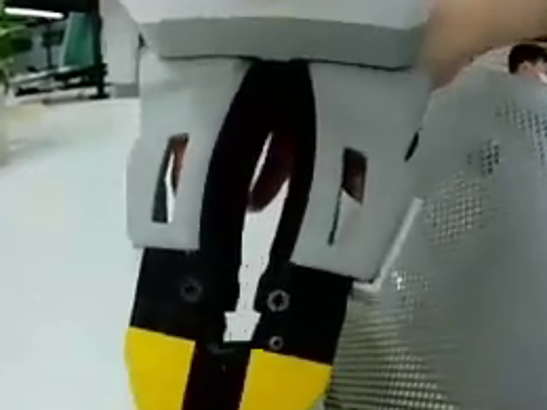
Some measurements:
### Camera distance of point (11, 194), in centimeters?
42.9 centimeters

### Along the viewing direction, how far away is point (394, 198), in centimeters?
11.0 centimeters

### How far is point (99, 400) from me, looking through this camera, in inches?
6.3 inches

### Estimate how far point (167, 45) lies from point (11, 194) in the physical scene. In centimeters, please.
40.2 centimeters

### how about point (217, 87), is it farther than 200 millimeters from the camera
no

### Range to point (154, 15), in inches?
4.2 inches

